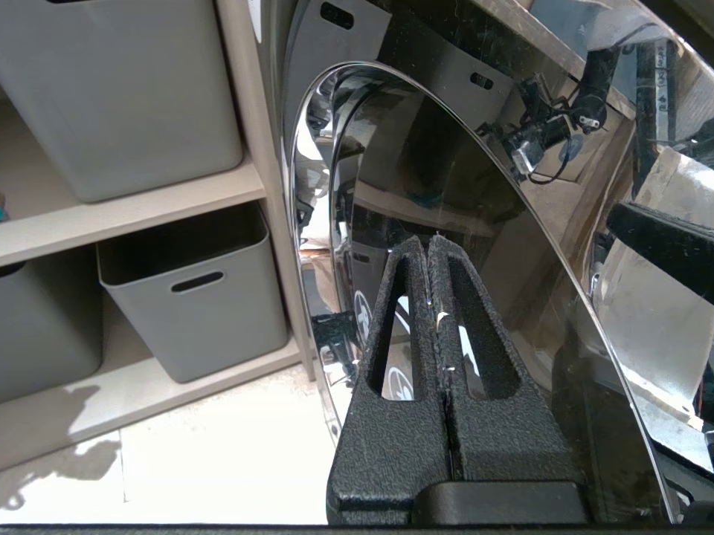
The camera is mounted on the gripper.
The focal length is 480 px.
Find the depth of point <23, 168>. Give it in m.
0.735
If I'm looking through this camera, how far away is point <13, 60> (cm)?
52.3
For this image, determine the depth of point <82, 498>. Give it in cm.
83.2
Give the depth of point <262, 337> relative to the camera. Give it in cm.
91.9
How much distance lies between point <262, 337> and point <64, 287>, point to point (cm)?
35.0
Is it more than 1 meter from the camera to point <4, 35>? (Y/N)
N
